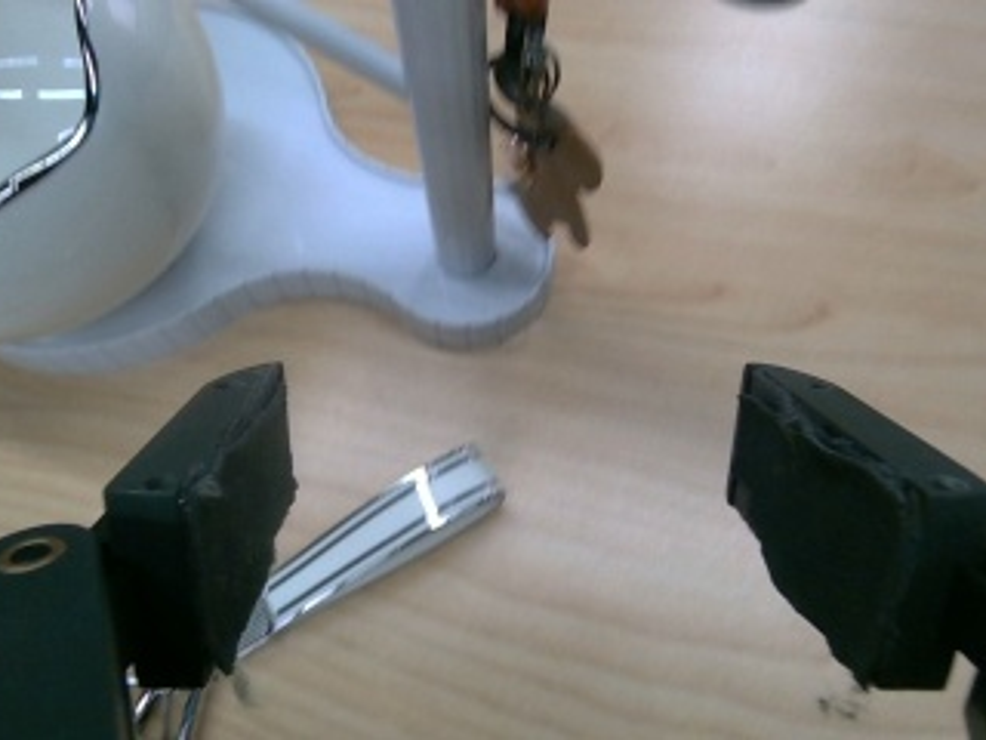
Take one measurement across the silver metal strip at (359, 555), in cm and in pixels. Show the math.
Actual span ≈ 1.7 cm
Endpoints: (339, 521), (372, 577)
Span in pixels = sqrt((372 - 339)^2 + (577 - 521)^2) = 65 px
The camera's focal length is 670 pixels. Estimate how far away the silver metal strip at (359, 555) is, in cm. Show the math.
Distance = focal length * actual span / span in pixels = 670 * 1.7 / 65 = 17.5 cm
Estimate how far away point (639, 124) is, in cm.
25.4
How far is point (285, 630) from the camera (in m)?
0.189
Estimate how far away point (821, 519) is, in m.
0.080
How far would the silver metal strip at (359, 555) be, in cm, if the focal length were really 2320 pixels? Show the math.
Distance = focal length * actual span / span in pixels = 2320 * 1.7 / 65 = 60.7 cm
